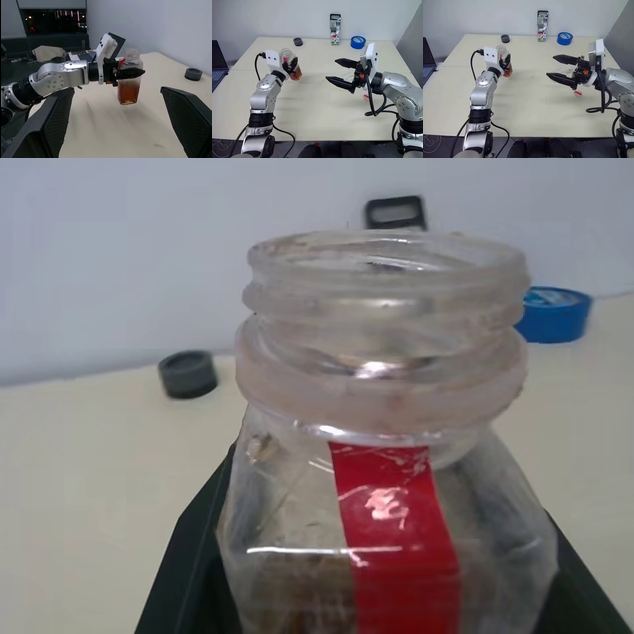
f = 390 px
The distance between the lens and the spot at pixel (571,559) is 73 mm.
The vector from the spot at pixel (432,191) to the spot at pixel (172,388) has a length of 428 mm.
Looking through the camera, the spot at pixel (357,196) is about 506 mm away.
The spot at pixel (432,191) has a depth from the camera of 525 mm.
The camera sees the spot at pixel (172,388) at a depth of 467 mm.
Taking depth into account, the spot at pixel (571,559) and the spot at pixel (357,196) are 522 mm apart.
